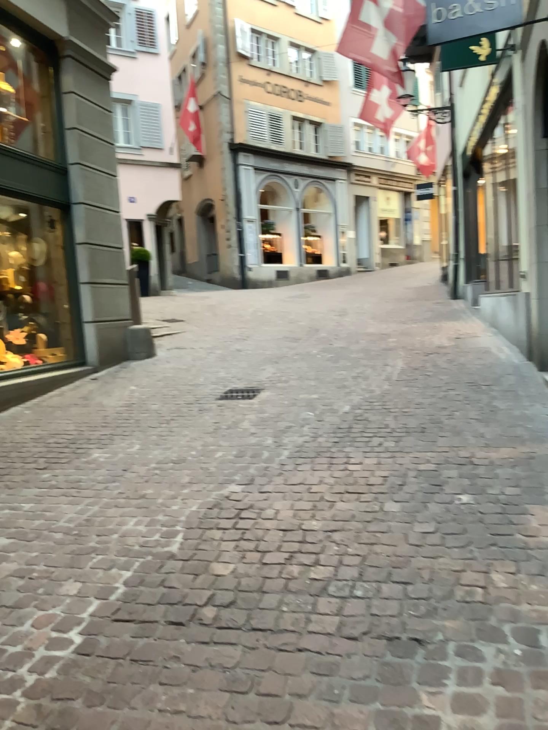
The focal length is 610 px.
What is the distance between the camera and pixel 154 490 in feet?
11.3

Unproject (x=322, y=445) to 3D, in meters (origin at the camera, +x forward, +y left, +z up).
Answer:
(3.96, -0.32, -0.57)

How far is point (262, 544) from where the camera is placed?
8.74 feet

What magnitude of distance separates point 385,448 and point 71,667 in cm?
229

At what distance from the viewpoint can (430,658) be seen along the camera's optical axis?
1828 millimetres

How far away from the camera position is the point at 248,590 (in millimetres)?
2316

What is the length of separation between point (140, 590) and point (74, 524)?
0.84 metres

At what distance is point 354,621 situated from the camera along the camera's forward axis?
6.74 feet

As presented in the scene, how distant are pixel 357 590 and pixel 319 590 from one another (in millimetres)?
136

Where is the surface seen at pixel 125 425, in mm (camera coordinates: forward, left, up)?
(4891, 1174, -542)

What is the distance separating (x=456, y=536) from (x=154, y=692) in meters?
1.36

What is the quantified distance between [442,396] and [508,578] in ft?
8.85

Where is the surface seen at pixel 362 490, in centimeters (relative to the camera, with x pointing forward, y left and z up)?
(315, -46, -69)

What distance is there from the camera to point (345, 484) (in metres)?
3.25

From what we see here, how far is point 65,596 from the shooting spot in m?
2.41

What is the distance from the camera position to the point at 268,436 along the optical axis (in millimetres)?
4242

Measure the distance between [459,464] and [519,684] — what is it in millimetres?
1732

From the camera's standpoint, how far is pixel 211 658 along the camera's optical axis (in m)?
1.95
